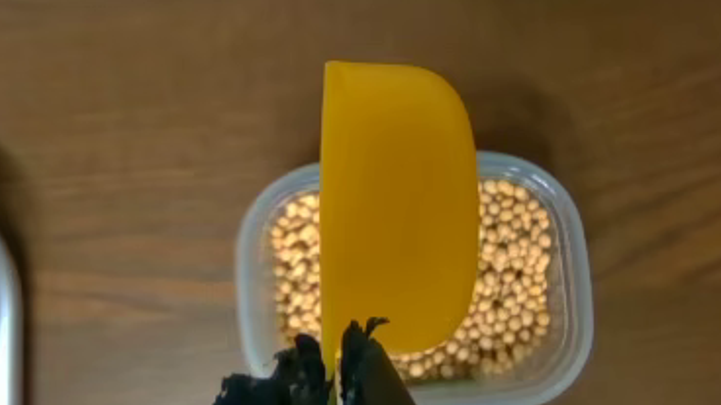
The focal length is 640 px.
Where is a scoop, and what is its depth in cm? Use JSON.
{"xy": [400, 206], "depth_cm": 11.2}
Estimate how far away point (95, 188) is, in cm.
39.0
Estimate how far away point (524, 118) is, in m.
0.37
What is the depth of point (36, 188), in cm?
39.4
